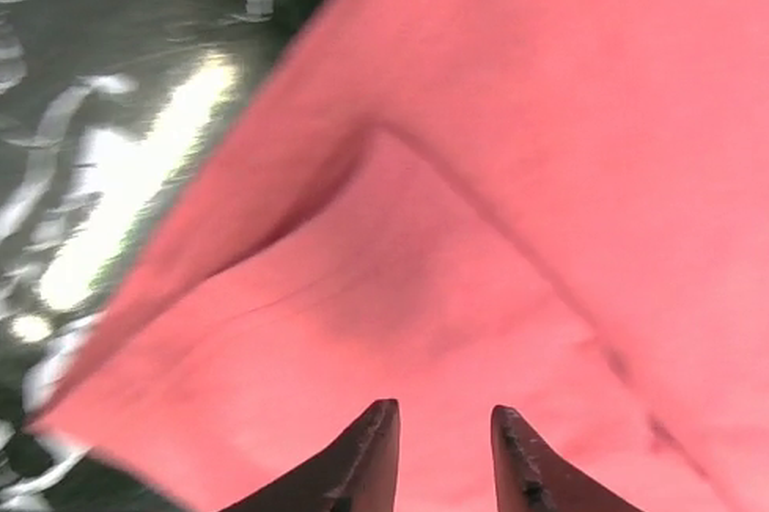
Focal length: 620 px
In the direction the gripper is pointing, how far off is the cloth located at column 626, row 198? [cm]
8.4 centimetres

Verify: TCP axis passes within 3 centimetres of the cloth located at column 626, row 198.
Nope

